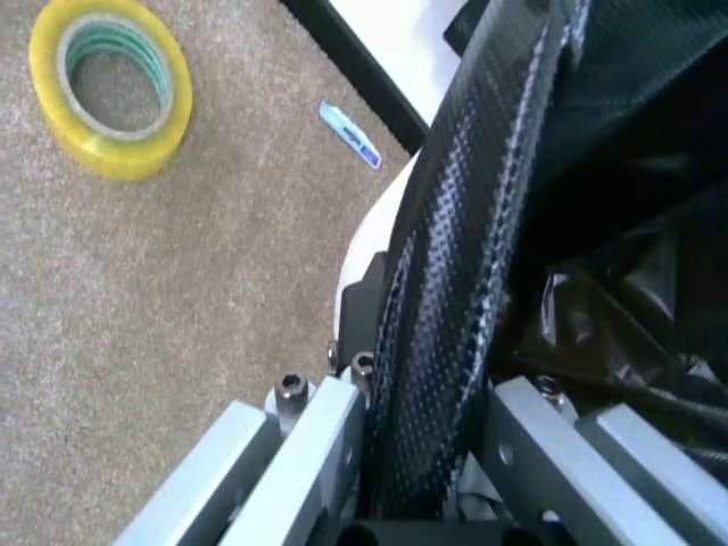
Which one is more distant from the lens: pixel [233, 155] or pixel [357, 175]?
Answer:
pixel [357, 175]
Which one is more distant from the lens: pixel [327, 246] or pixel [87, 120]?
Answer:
pixel [327, 246]
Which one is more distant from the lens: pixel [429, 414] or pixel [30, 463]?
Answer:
pixel [30, 463]
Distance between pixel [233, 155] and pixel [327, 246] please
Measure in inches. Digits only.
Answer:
5.6
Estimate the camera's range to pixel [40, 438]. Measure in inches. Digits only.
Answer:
11.8
